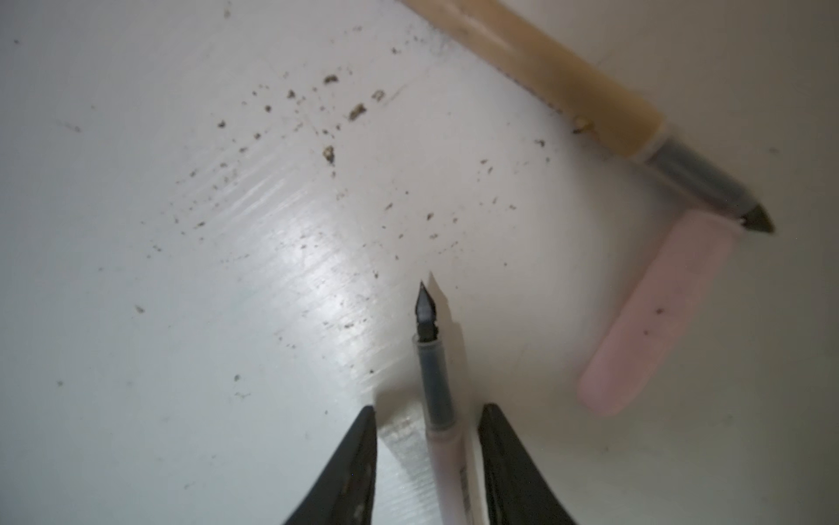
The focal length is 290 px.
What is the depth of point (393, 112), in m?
0.08
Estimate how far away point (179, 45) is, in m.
0.08
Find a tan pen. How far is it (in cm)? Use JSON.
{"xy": [545, 68], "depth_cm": 7.1}
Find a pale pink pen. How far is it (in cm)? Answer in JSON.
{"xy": [447, 459], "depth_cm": 9.5}
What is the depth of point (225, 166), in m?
0.09
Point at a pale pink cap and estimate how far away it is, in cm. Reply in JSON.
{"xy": [654, 314], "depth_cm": 8.5}
